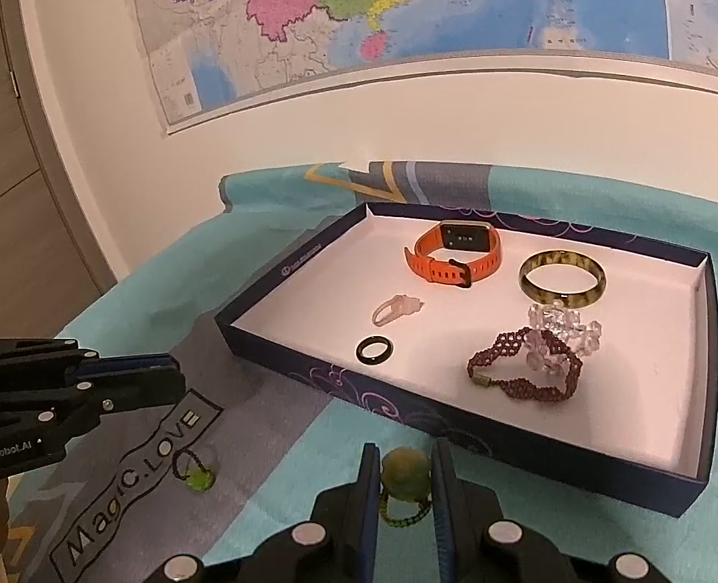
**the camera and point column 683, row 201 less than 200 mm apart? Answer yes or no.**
no

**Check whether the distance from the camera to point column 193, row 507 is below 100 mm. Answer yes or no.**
no

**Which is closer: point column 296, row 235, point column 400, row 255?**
point column 400, row 255

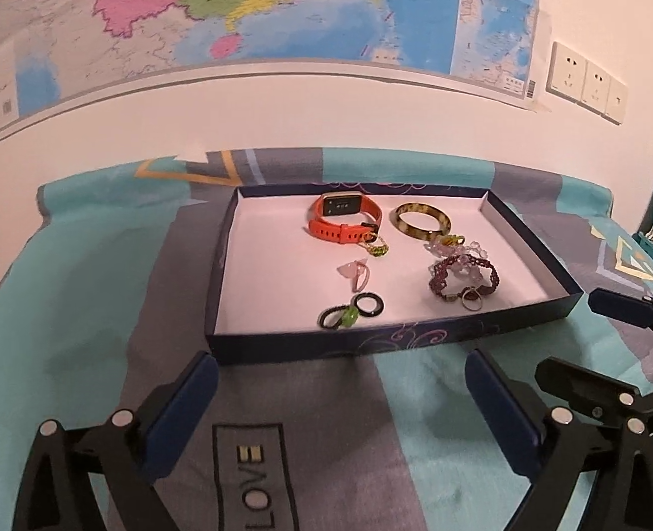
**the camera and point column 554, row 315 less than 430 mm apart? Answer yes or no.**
yes

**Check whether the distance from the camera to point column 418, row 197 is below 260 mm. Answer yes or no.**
no

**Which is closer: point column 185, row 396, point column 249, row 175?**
point column 185, row 396

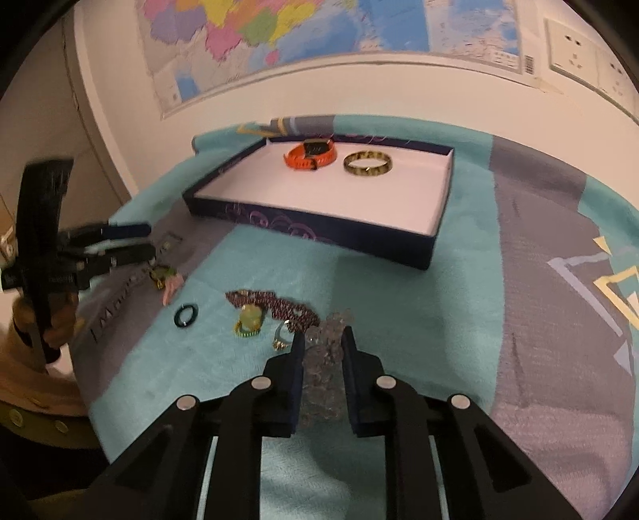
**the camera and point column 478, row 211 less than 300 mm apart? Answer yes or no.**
yes

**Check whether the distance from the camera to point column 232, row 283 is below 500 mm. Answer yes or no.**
yes

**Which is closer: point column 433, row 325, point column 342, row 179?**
point column 433, row 325

